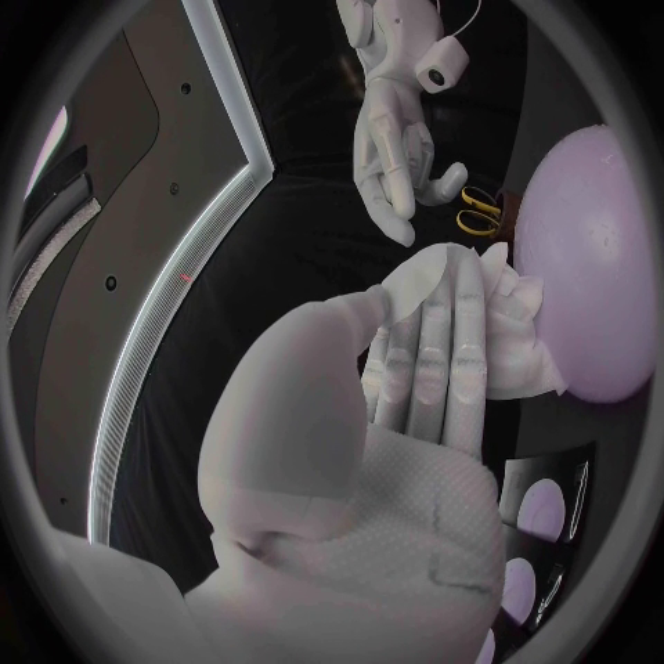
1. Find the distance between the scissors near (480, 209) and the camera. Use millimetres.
265 millimetres.
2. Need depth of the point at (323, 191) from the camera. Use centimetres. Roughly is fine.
114 centimetres.
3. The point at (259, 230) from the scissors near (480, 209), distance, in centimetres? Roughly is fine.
124 centimetres.
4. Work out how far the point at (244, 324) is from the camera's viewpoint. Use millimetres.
836 millimetres.
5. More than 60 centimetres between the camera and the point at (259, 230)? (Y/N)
Y.
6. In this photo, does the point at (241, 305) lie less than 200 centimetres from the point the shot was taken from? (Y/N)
Y.
